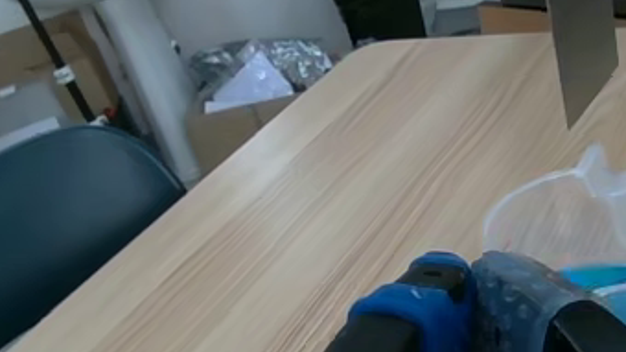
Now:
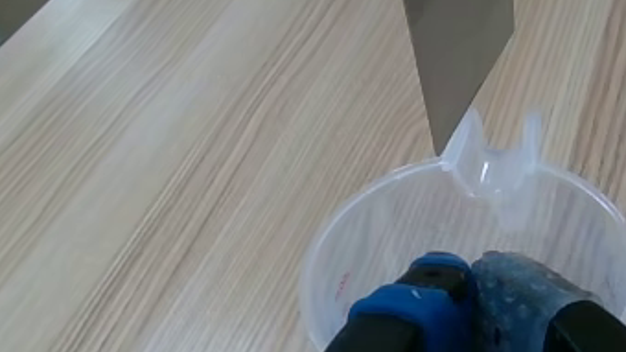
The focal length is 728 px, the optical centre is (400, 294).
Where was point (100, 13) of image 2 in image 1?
[318, 120]
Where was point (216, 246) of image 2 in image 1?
[404, 264]
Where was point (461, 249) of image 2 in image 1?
[588, 229]
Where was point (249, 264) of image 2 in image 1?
hidden
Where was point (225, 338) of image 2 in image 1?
hidden
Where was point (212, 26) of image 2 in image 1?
[402, 126]
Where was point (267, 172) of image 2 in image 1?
[444, 218]
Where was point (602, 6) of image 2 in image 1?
out of view
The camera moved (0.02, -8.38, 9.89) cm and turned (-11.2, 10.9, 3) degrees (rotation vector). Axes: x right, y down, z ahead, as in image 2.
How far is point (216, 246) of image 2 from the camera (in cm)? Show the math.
Match in image 1: (404, 264)
Lens distortion: small
Corrected for the turn = (404, 264) rotated by (11.2, -10.9, -3) degrees = (256, 120)
Shift in y = 120 − 246 = -126 px
Pixels from centre = 120 − 294 = -174 px
Depth = (focal length × move down − pixels from centre × move ahead) / shift = (728 × (-8.38) − (-174) × 9.89) / (-126) = (-6100.64 − (-1720.86)) / (-126) = -4379.78 / (-126) = 34.8 cm
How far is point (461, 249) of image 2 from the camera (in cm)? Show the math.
Match in image 1: (588, 229)
Lens distortion: small
Corrected for the turn = (588, 229) rotated by (11.2, -10.9, -3) degrees = (442, 79)
Shift in y = 79 − 249 = -170 px
Pixels from centre = 79 − 294 = -215 px
Depth = (focal length × move down − pixels from centre × move ahead) / shift = (728 × (-8.38) − (-215) × 9.89) / (-170) = (-6100.64 − (-2126.35)) / (-170) = -3974.29 / (-170) = 23.4 cm
